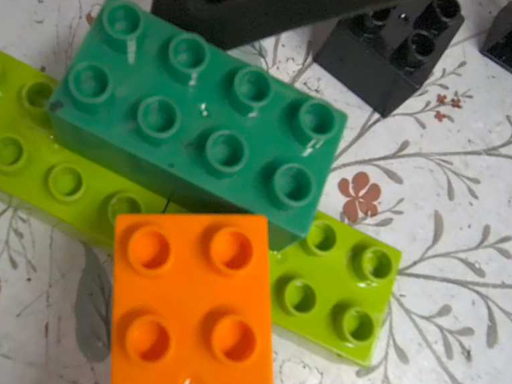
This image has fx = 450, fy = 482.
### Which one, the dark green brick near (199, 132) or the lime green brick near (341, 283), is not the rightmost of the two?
The dark green brick

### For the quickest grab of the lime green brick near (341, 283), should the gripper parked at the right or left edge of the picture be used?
Right

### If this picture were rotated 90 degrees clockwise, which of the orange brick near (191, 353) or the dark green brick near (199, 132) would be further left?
The orange brick

